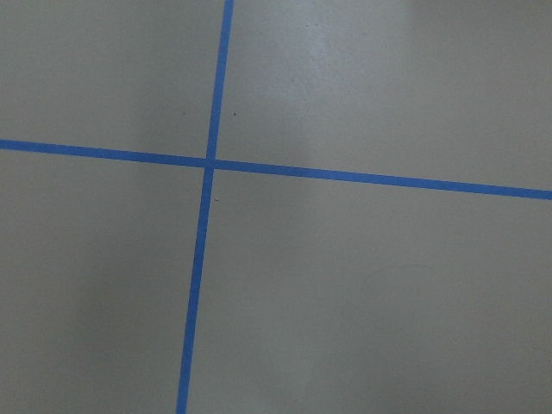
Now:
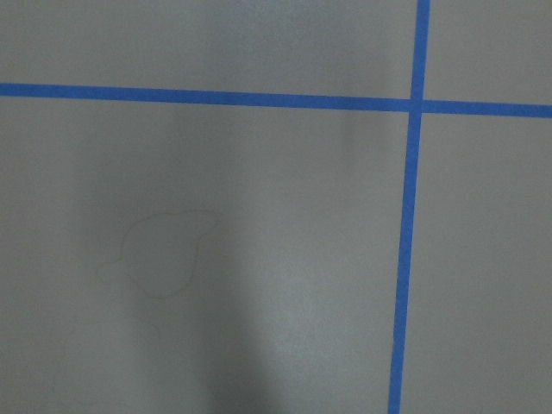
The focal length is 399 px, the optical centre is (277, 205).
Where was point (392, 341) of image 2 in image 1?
out of view
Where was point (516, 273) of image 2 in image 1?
out of view
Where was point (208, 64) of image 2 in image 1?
[426, 161]
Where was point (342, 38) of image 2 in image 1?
[517, 149]
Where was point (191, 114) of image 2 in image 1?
[414, 195]
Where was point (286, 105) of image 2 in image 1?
[481, 192]
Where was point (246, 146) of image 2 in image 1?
[453, 219]
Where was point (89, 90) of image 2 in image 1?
[342, 175]
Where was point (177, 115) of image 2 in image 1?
[404, 195]
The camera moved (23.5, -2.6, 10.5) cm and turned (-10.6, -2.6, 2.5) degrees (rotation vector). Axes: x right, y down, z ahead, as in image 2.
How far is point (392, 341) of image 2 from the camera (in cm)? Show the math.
Match in image 1: out of view, so can't triangulate
Depth by eye ≈ 32.9 cm
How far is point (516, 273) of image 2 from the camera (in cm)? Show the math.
Match in image 1: out of view, so can't triangulate
Depth by eye ≈ 32.4 cm
